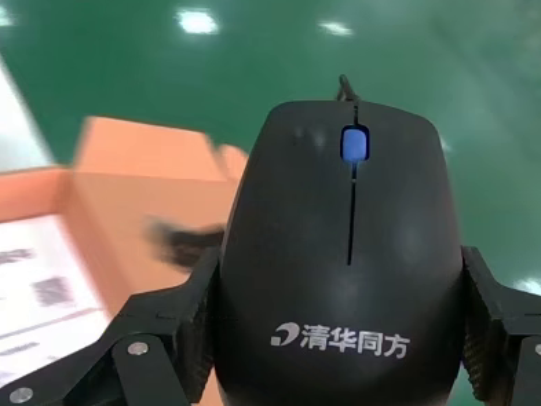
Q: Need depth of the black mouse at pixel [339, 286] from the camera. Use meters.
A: 0.122 meters
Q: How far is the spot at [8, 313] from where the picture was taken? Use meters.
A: 0.391 meters
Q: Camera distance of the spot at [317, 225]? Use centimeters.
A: 12.8 centimeters
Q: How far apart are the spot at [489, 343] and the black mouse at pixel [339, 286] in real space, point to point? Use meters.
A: 0.034 meters
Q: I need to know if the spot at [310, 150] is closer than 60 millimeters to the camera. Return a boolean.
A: false
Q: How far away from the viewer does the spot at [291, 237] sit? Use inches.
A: 5.1 inches
